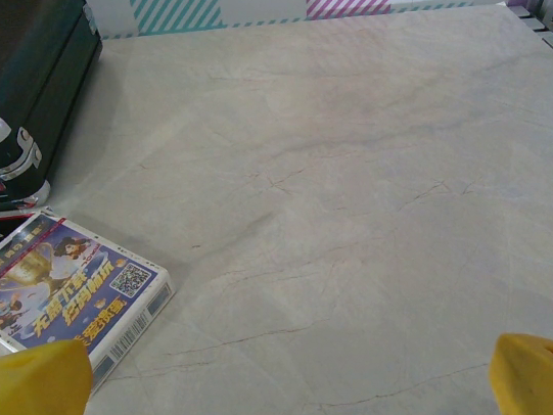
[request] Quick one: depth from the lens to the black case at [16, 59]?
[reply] About 9.1 inches
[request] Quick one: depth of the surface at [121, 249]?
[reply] About 7.6 inches
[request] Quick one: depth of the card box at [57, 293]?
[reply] About 7.0 inches
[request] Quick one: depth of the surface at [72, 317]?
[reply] About 6.7 inches
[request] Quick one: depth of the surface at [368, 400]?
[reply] About 6.2 inches
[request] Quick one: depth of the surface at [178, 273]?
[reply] About 8.0 inches
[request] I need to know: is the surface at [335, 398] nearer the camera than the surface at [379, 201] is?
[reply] Yes
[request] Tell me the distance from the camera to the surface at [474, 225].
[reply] About 8.4 inches
